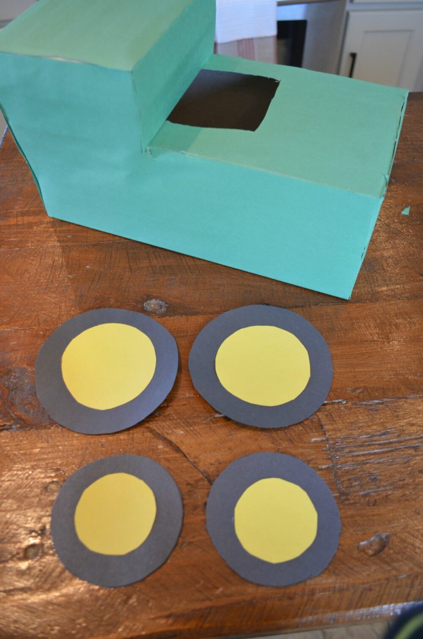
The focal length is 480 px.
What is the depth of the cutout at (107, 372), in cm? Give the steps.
Opposite edges: (35, 371), (177, 371)
Physical size ≈ 13.9 cm
Size in the image = 177 - 35 = 142 px
Depth = focal length × physical size / size in the image = 480 × 13.9 / 142 = 47.0 cm
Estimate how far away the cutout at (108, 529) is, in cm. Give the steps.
Opposite edges: (118, 455), (118, 587)
Physical size ≈ 10.6 cm
Size in the image = 587 - 455 = 132 px
Depth = focal length × physical size / size in the image = 480 × 10.6 / 132 = 38.5 cm
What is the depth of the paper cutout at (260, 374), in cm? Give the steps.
Opposite edges: (188, 366), (332, 366)
Physical size ≈ 14.0 cm
Size in the image = 332 - 188 = 144 px
Depth = focal length × physical size / size in the image = 480 × 14.0 / 144 = 46.7 cm
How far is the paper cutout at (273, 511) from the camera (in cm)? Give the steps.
Opposite edges: (205, 522), (341, 523)
Physical size ≈ 10.9 cm
Size in the image = √((341 - 205)² + (523 - 522)²) = 136 px
Depth = focal length × physical size / size in the image = 480 × 10.9 / 136 = 38.5 cm
